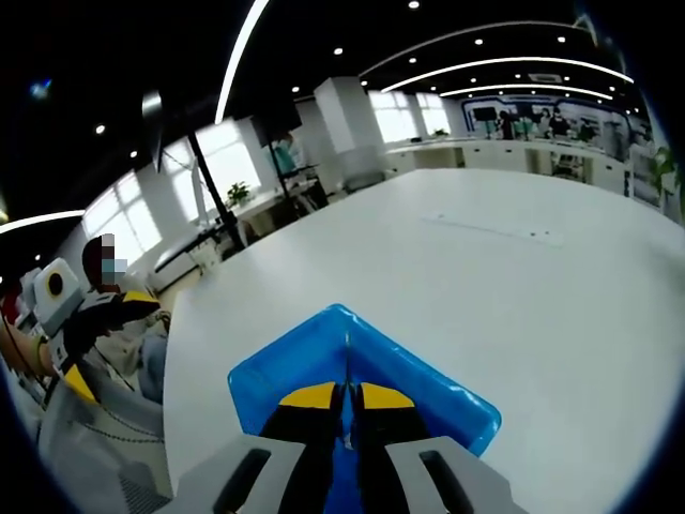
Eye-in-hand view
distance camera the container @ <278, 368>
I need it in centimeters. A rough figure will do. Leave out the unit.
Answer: 19
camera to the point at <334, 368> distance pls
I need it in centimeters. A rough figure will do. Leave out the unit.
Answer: 20
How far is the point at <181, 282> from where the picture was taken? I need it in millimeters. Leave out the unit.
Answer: 3290
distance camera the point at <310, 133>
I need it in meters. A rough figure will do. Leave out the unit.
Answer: 3.94
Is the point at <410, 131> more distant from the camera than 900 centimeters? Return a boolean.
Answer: false
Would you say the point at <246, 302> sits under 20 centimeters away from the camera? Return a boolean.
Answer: false
